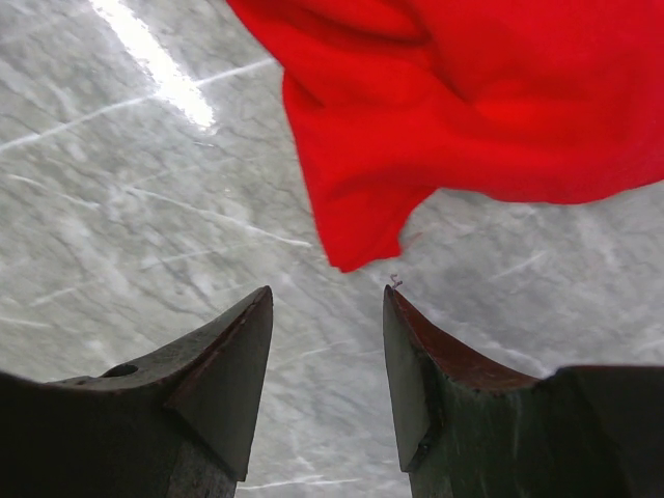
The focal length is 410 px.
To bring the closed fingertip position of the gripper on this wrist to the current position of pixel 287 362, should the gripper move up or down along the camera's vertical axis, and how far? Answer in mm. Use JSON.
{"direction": "down", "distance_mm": 44}

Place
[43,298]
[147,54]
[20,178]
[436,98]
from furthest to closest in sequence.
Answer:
[43,298] → [20,178] → [147,54] → [436,98]

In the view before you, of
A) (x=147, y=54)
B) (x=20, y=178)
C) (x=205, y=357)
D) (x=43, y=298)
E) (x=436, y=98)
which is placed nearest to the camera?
(x=205, y=357)

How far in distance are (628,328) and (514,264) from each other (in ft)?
0.23

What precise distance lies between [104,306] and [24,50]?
12.6 cm

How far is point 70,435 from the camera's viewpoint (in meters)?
0.04

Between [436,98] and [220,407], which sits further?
[436,98]

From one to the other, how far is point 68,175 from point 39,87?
0.131 feet

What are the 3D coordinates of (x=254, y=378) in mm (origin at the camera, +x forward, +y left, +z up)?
(120, 25, -39)

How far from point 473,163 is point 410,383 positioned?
89mm

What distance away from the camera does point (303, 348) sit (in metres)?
0.22

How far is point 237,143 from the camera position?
18.5cm

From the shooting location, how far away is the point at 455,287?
0.659ft

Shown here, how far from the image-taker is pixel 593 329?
20.3cm

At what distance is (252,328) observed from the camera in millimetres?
116

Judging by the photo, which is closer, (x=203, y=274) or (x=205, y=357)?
(x=205, y=357)

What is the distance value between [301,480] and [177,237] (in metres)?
0.17

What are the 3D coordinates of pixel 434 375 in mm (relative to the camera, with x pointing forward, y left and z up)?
(73, -17, -23)

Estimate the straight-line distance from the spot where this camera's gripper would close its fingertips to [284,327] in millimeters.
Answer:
73

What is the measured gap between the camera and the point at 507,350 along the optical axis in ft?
0.69

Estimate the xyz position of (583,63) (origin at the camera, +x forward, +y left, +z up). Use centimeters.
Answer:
(14.6, -8.8, 6.6)

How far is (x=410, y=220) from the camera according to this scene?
191 mm

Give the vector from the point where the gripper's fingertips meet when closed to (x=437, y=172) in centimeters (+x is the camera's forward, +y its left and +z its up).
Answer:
(0.0, -4.1, 4.6)

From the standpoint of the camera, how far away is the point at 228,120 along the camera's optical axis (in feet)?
0.60

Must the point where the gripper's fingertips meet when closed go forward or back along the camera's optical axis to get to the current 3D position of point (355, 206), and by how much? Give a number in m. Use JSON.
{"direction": "forward", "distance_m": 0.021}

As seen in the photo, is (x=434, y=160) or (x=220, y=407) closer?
(x=220, y=407)

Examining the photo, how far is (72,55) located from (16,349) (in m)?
0.17
